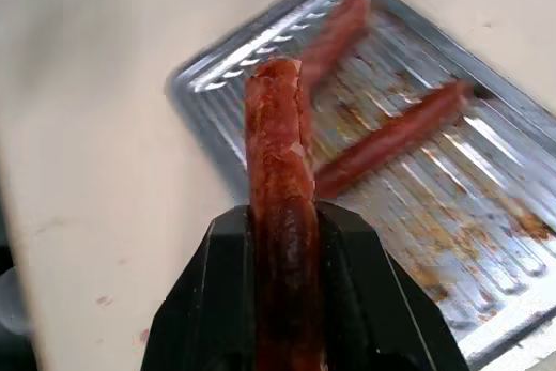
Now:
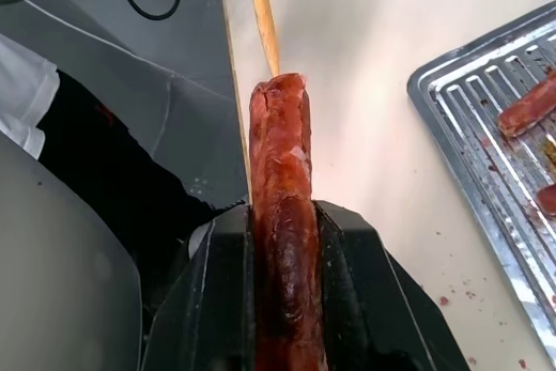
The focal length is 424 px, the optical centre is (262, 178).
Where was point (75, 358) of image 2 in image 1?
out of view
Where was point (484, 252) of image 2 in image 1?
hidden
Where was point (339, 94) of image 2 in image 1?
[103, 108]
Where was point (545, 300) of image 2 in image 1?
hidden
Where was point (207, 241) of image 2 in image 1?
on the gripper
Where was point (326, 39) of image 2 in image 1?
[83, 47]
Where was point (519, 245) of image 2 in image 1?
hidden
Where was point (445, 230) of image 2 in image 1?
hidden
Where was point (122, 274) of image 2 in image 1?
out of view
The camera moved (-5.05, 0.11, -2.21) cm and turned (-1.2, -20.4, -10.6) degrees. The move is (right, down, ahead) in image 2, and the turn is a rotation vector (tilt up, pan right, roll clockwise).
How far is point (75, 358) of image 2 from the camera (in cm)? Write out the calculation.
In image 1: out of view, so can't triangulate
Depth by eye ≈ 23.5 cm
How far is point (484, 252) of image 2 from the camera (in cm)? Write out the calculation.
In image 1: hidden, so can't triangulate
Depth by eye ≈ 23.2 cm
